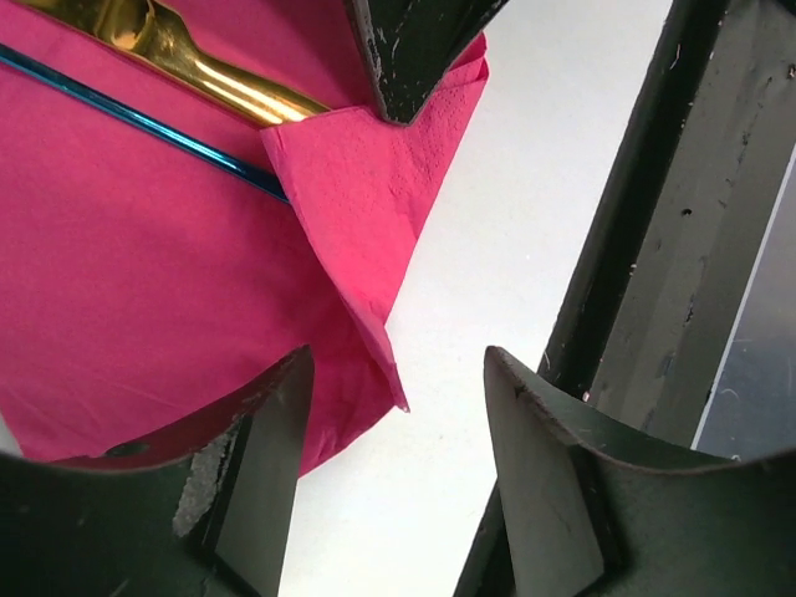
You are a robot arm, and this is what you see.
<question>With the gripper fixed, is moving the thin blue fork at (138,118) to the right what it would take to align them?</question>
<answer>Yes</answer>
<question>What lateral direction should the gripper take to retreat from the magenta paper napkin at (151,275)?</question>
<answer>Right</answer>
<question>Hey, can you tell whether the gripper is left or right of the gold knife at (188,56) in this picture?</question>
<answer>Right</answer>
